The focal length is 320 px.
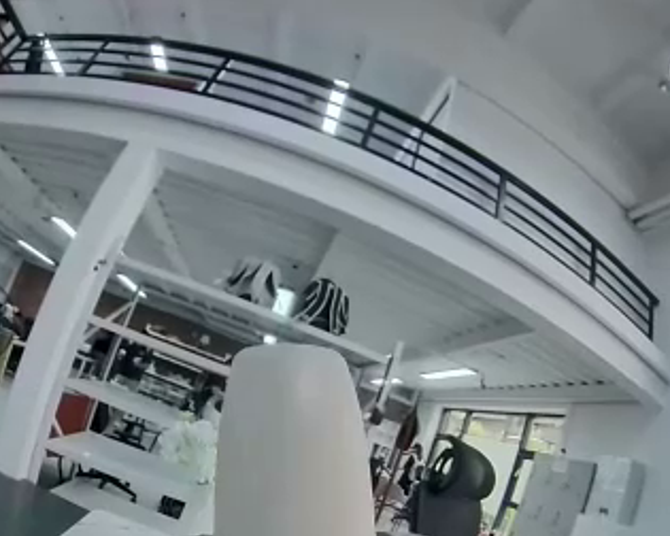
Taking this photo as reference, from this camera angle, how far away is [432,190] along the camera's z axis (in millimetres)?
2272

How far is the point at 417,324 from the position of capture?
3799 mm

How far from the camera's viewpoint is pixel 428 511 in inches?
23.81

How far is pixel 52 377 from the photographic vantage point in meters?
1.38

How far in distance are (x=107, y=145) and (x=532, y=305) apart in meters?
3.29

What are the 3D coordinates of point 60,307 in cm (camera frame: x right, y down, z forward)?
(-158.8, 12.4, 149.2)

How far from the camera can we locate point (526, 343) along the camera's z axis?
3.20 metres

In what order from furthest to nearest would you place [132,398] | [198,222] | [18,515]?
1. [198,222]
2. [132,398]
3. [18,515]

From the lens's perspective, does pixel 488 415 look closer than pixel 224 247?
No

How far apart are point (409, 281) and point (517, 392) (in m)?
2.85

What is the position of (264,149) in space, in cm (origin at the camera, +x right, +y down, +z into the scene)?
(-44.5, -80.0, 216.3)

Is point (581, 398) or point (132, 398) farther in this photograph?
point (581, 398)

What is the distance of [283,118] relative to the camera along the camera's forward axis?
2.50 metres

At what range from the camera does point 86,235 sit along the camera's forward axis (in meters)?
1.68

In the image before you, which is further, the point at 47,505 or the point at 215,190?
the point at 215,190

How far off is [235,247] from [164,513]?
2.84 metres

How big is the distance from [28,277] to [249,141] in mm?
6362

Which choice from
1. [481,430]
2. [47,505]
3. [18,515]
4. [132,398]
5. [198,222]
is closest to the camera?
[18,515]

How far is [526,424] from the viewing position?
408.8 centimetres

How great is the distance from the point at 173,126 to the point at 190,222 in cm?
144.7

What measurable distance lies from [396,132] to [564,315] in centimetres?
199.0

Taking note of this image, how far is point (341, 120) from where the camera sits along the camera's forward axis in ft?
8.94

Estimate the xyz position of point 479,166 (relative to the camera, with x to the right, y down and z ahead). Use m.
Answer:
(1.323, -0.974, 3.000)
